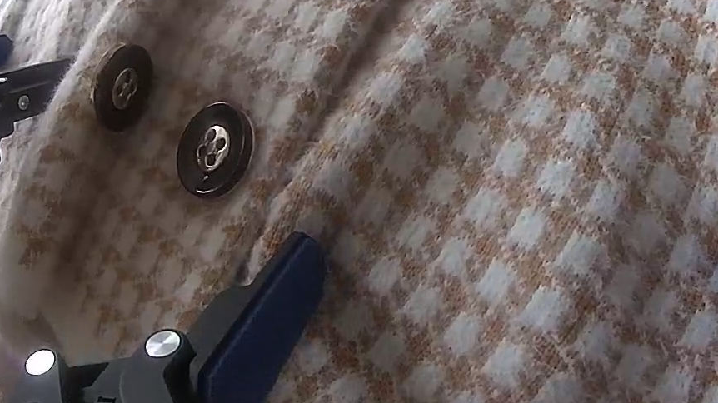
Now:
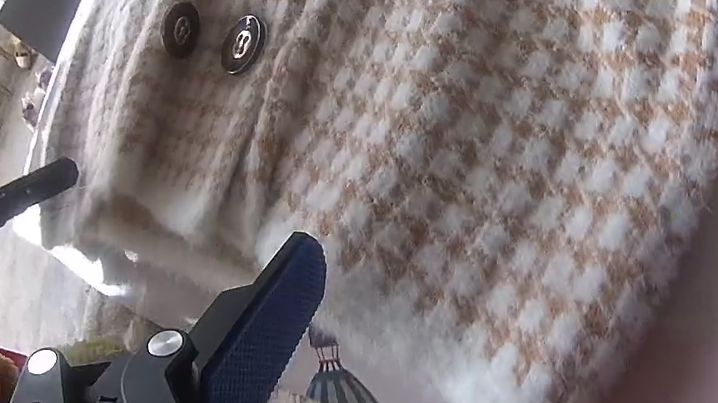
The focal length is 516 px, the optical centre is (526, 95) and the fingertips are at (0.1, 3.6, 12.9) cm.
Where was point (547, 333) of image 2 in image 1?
out of view
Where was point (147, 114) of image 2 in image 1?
[61, 209]
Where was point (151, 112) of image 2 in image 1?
[68, 205]
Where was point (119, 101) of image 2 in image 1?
[24, 176]
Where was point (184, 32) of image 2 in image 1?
[127, 90]
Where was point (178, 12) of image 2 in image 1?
[122, 60]
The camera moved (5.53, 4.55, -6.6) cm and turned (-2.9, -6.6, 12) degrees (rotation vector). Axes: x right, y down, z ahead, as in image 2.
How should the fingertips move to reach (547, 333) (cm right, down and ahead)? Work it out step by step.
Same point in image 1: out of view, so can't triangulate
Depth ≈ 11.3 cm
Right of the camera ≈ 0.5 cm
Down from the camera ≈ 5.7 cm
Offset = (right, down, depth) - fingertips = (0.5, 5.7, 11.3) - (0.1, 3.6, 12.9) = (0.4, 2.1, -1.6) cm
Between the fingers? maybe
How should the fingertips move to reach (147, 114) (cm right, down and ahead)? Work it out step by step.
Same point in image 1: (61, 209)
Lens distortion: too large to triangulate
Depth ≈ 18.0 cm
Right of the camera ≈ -16.5 cm
Down from the camera ≈ 0.8 cm
Offset = (right, down, depth) - fingertips = (-16.5, 0.8, 18.0) - (0.1, 3.6, 12.9) = (-16.6, -2.8, 5.1) cm
Between the fingers? no
